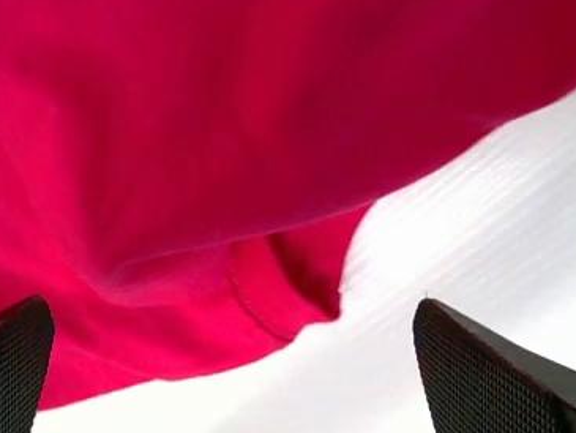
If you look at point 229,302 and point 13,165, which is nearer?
point 13,165

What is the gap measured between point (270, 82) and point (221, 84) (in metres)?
0.014

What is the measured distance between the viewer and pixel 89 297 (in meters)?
0.224

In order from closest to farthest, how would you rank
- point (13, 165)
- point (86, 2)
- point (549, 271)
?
point (86, 2) → point (13, 165) → point (549, 271)

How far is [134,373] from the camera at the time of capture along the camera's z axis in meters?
0.246

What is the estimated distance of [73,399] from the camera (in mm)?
258

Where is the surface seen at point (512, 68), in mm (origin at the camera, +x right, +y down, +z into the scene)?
(60, -40, 172)

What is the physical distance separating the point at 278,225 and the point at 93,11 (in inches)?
3.15

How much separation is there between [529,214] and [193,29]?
0.119m

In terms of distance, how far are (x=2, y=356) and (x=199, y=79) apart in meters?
0.096

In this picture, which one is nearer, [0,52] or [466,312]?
[0,52]

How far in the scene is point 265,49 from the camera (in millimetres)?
172

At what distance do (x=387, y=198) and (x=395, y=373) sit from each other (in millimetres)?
82

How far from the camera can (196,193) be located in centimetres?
18.6

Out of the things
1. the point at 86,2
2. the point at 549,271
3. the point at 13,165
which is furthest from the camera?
the point at 549,271

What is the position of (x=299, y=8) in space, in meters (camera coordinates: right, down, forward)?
(0.003, -0.055, 0.166)

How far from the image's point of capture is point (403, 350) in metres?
0.239

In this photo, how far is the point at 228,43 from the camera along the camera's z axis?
0.172 m

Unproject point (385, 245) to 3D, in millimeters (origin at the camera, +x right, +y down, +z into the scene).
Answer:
(33, 10, 212)

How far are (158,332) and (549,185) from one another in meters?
0.145

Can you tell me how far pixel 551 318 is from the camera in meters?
0.227

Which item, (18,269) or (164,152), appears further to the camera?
(18,269)

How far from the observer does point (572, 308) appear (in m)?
0.225
